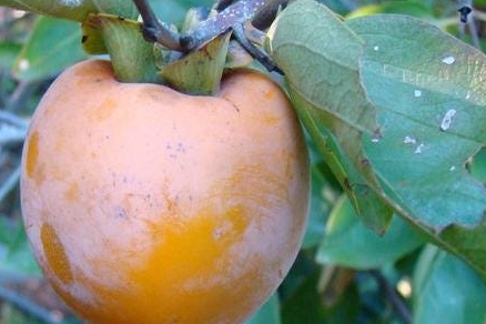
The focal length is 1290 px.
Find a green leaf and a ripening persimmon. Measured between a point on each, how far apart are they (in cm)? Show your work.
Green leaf: pixel (332, 98), depth ≈ 28.0 cm
Ripening persimmon: pixel (163, 204), depth ≈ 28.4 cm
Difference in the image plane ≈ 4.3 cm
Depth difference = 28.4 − 28.0 = 0.4 cm
Total distance = √(difference in the image plane² + depth difference²) = √(4.3² + 0.4²) = 4.3 cm
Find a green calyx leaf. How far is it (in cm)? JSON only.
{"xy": [122, 47], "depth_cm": 30.4}
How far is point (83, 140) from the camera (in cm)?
29.1
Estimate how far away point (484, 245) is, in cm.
28.0
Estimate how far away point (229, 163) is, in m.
0.29
